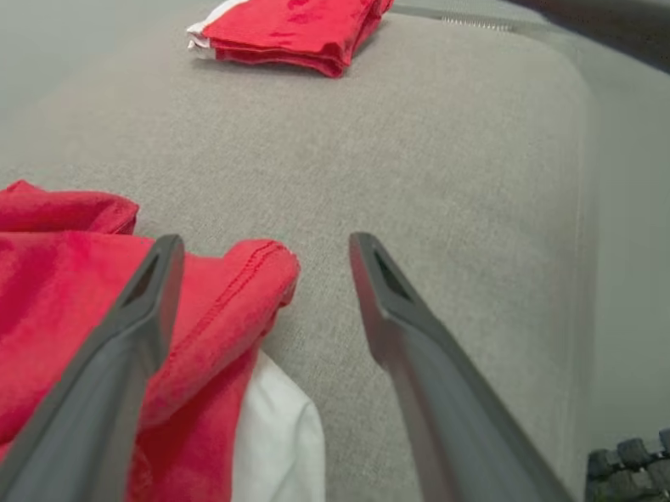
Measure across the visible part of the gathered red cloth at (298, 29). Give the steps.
True span ≈ 16.3 cm
Endpoints: (202, 33), (376, 27)
Apparent span = √((376 - 202)² + (33 - 27)²) = 174 px
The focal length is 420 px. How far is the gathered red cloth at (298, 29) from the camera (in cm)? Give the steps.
Depth = focal length × true span / apparent span = 420 × 16.3 / 174 = 39.3 cm
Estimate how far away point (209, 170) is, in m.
0.290
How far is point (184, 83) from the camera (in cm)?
38.5
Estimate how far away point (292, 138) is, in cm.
30.9
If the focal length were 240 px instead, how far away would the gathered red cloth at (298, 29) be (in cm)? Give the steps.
Depth = focal length × true span / apparent span = 240 × 16.3 / 174 = 22.5 cm
